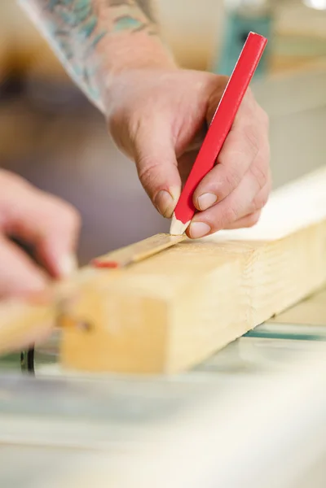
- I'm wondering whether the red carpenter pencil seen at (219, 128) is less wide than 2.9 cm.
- Yes
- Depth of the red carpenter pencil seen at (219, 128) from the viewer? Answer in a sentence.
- The image puts the red carpenter pencil seen at (219, 128) at a depth of 79.8 cm.
